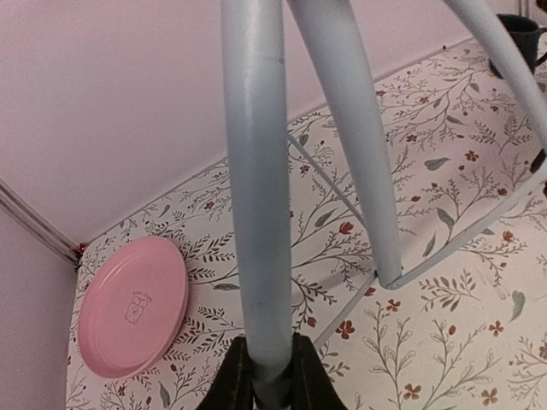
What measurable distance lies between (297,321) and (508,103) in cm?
39.3

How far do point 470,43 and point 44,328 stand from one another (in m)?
0.951

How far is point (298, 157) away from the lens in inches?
15.67

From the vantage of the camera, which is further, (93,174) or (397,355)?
(93,174)

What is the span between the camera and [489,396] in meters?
0.138

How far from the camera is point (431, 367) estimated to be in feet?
0.573

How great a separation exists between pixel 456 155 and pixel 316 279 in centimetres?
21.4

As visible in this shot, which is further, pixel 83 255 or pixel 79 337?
pixel 83 255

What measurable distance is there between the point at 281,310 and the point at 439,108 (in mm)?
395

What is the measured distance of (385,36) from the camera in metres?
0.433

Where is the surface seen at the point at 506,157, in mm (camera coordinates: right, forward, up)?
(266, 253, 49)

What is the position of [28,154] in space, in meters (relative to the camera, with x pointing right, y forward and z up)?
(-0.421, 0.382, 0.082)

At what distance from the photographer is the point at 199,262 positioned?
1.134 feet

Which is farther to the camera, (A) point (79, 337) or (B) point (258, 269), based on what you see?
(A) point (79, 337)

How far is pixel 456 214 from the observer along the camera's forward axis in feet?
0.806

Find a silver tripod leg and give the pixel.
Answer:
(253, 171)

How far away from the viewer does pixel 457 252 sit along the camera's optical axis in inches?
8.78

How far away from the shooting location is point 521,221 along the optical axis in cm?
20.6
